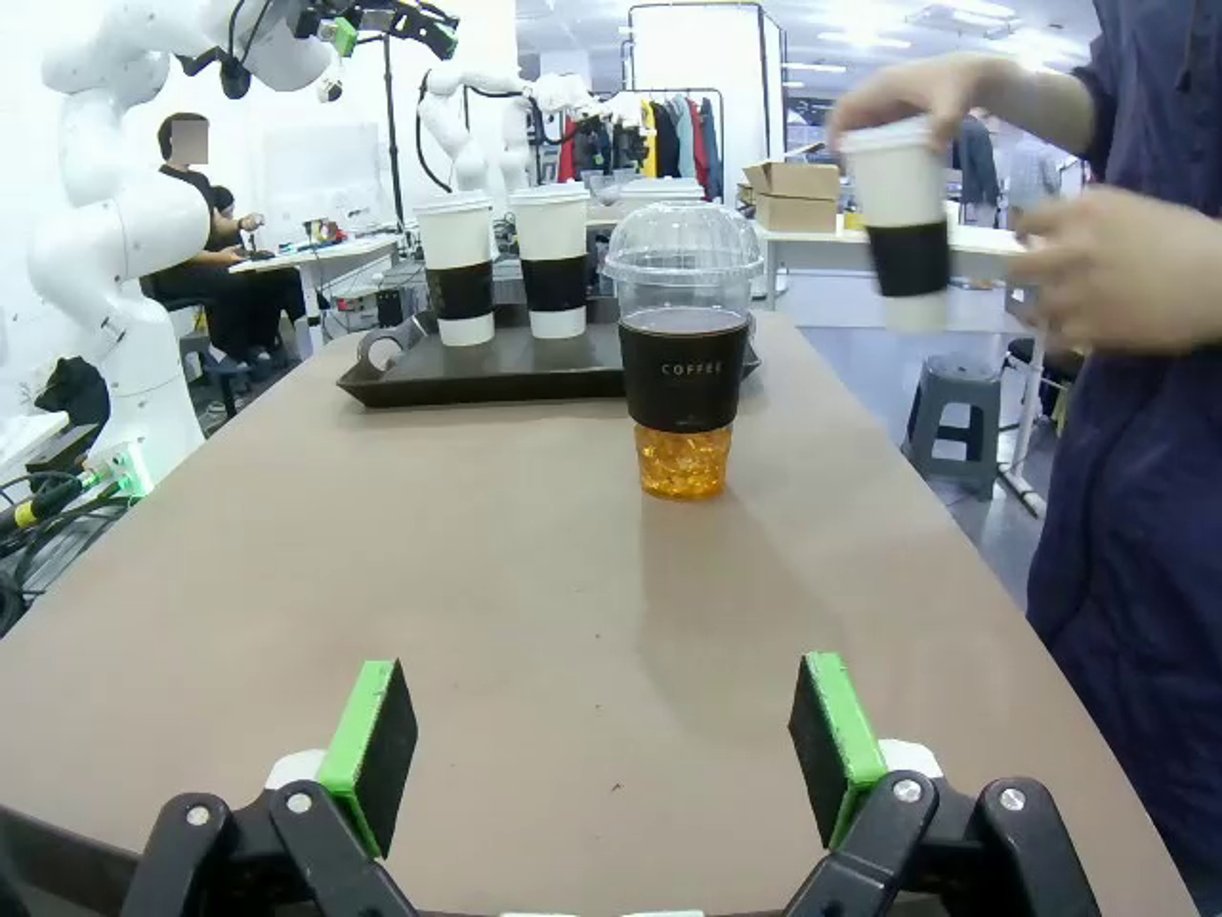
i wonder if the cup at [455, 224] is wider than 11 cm No.
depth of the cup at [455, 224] About 27.1 in.
